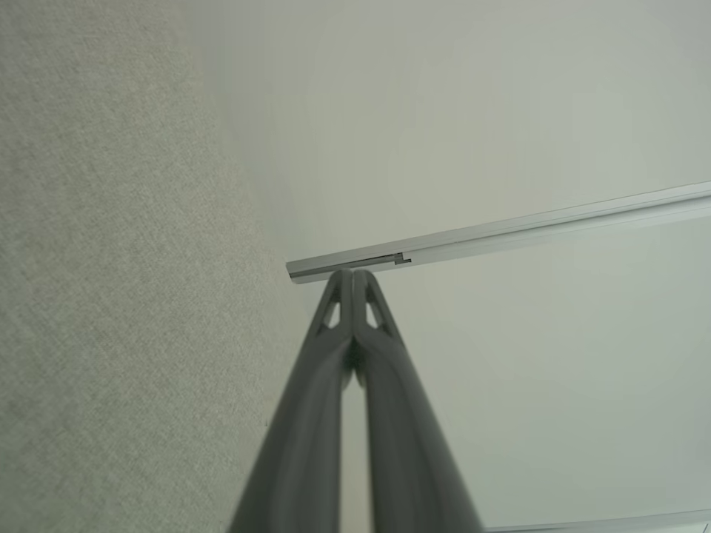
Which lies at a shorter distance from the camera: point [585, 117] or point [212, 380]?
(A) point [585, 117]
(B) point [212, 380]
B
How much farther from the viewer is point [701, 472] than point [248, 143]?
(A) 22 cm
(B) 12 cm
A
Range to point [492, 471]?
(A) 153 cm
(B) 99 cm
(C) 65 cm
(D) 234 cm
B
